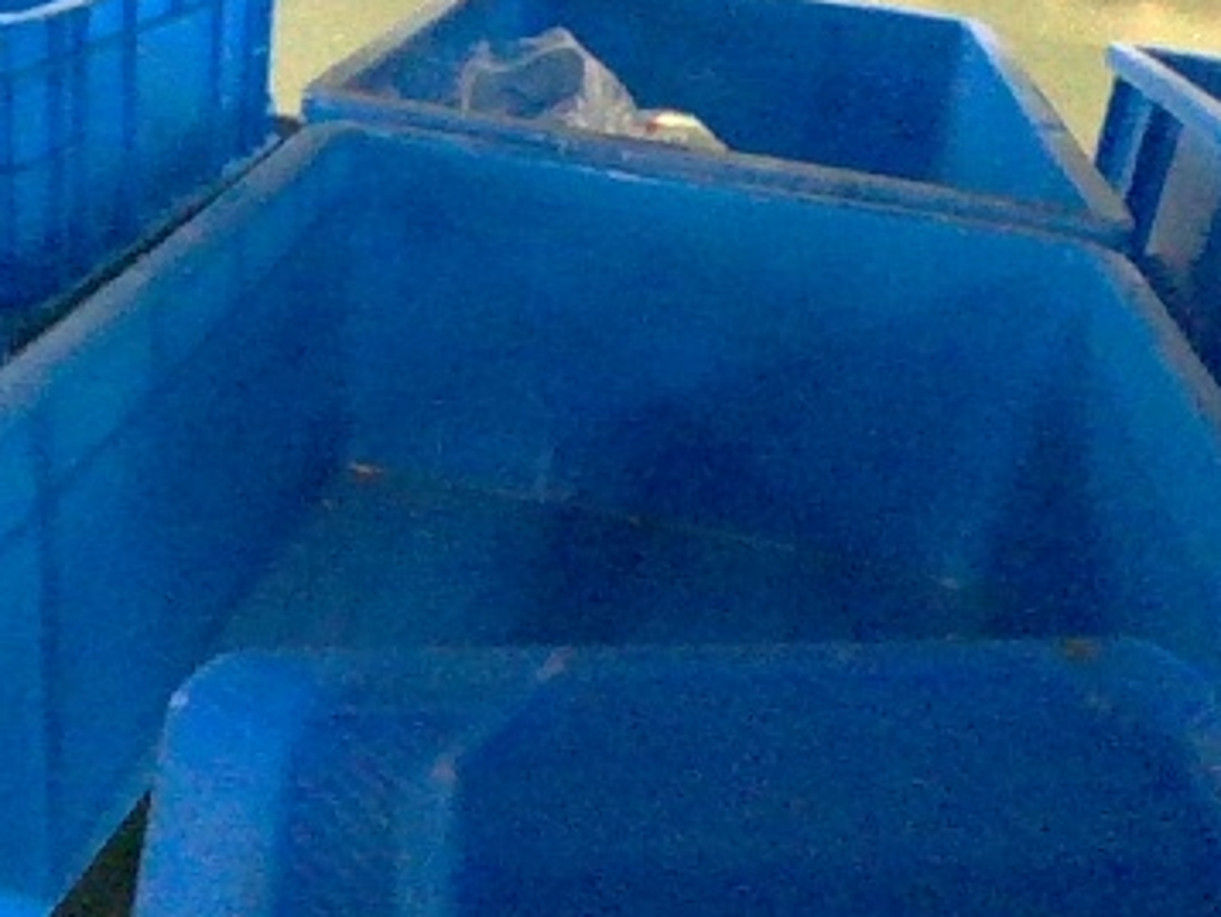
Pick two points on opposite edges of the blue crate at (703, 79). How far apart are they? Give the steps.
Physical size ≈ 34.0 cm
Edges: (399, 31), (1071, 137)
Size in pixels = sqrt((1071 - 399)^2 + (137 - 31)^2) = 680 px
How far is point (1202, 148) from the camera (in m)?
0.75
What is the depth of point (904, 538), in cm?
58.2
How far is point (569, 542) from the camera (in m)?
0.59
